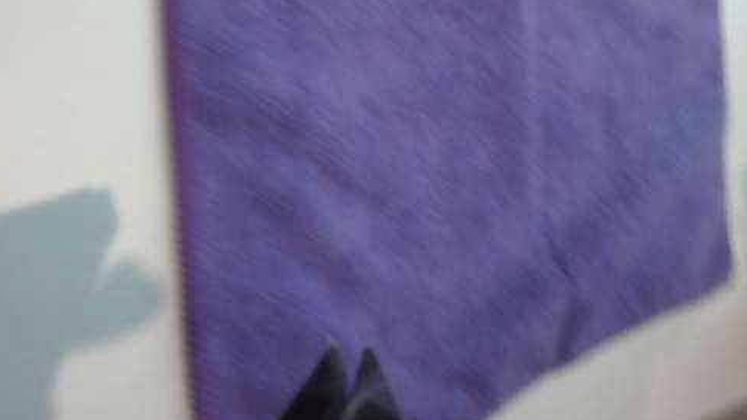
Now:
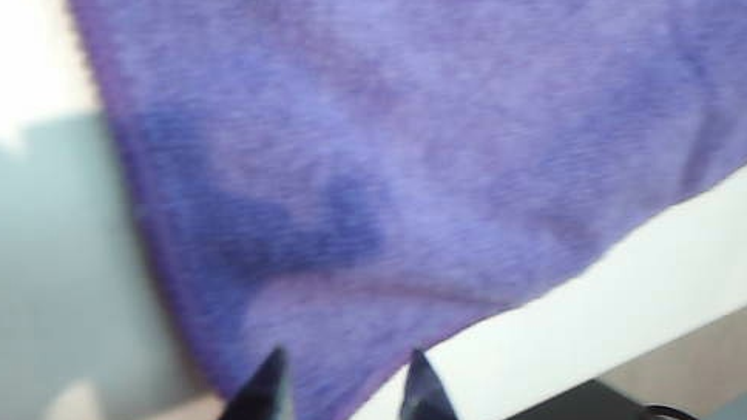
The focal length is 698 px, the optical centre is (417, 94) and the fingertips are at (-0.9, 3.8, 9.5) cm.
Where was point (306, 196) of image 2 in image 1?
[300, 355]
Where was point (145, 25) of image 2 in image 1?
[219, 237]
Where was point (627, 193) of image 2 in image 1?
[516, 360]
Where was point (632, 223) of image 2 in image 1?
[520, 382]
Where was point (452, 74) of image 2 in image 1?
[400, 271]
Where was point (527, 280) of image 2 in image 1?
out of view
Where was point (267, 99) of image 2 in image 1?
[284, 287]
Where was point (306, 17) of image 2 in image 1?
[315, 233]
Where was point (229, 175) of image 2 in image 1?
[252, 337]
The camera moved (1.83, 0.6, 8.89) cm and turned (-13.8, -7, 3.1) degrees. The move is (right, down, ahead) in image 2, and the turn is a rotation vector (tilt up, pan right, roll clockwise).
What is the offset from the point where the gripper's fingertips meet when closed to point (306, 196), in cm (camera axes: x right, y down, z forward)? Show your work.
Same point in image 1: (300, 355)
Lens distortion: small
With the camera's turn undone = (300, 355) rotated by (13.8, 7, -3.1) degrees = (400, 177)
Parallax in x = 400 - 306 = 94 px
Pixels from centre = 400 - 417 = -17 px
Depth = (focal length · move right - pixels from centre · move ahead) / parallax = (698 · 1.83 - (-17) · 8.89) / 94 = (1277.34 - (-151.13)) / 94 = 1428.47 / 94 = 15.2 cm
Right of the camera = (x - centre x) · depth / focal length = (306 - 417) · 15.2 / 698 = -2.4 cm
Down from the camera = (y - centre y) · depth / focal length = (196 - 94) · 15.2 / 698 = 2.2 cm
From the fingertips = (right, down, depth) - fingertips = (-2.4, 2.2, 15.2) - (-0.9, 3.8, 9.5) = (-1.5, -1.6, 5.7) cm
Between the fingers? no
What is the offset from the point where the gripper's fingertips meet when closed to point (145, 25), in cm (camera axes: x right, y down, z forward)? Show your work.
Same point in image 1: (219, 237)
Lens distortion: small
With the camera's turn undone = (219, 237) rotated by (13.8, 7, -3.1) degrees = (315, 73)
Parallax in x = 315 - 145 = 170 px
Pixels from centre = 315 - 417 = -102 px
Depth = (focal length · move right - pixels from centre · move ahead) / parallax = (698 · 1.83 - (-102) · 8.89) / 170 = (1277.34 - (-906.78)) / 170 = 2184.12 / 170 = 12.8 cm
Right of the camera = (x - centre x) · depth / focal length = (145 - 417) · 12.8 / 698 = -5.0 cm
Down from the camera = (y - centre y) · depth / focal length = (25 - 94) · 12.8 / 698 = -1.3 cm
From the fingertips = (right, down, depth) - fingertips = (-5.0, -1.3, 12.8) - (-0.9, 3.8, 9.5) = (-4.1, -5.1, 3.3) cm
Between the fingers? no
